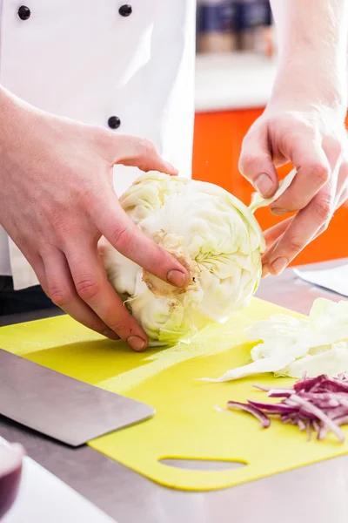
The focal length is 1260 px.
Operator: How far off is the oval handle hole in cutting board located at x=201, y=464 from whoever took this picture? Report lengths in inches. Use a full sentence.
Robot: The range from the camera to the oval handle hole in cutting board located at x=201, y=464 is 43.4 in.
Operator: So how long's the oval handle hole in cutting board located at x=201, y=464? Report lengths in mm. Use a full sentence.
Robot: Measured along its longest side, the oval handle hole in cutting board located at x=201, y=464 is about 78 mm.
